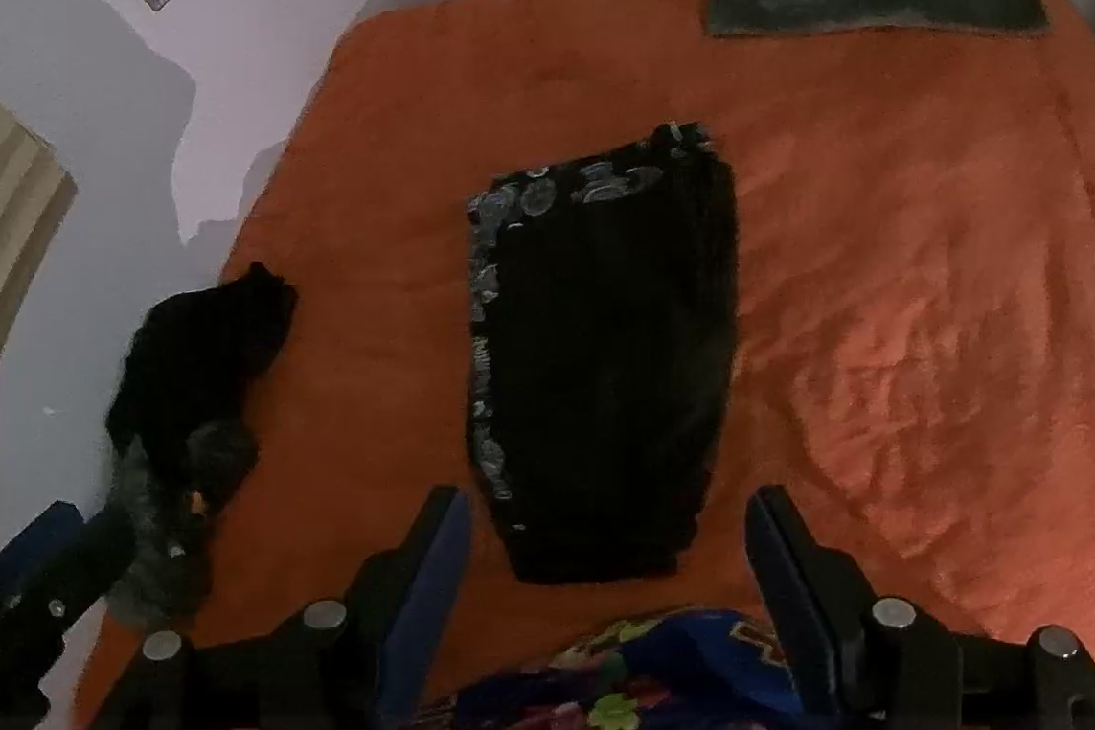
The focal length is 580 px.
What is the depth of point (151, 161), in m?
0.693
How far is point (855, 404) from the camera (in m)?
0.521
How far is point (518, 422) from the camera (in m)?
0.583
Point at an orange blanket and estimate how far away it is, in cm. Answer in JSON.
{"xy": [964, 373], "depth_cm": 49.5}
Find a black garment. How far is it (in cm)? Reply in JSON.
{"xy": [607, 261], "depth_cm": 64.3}
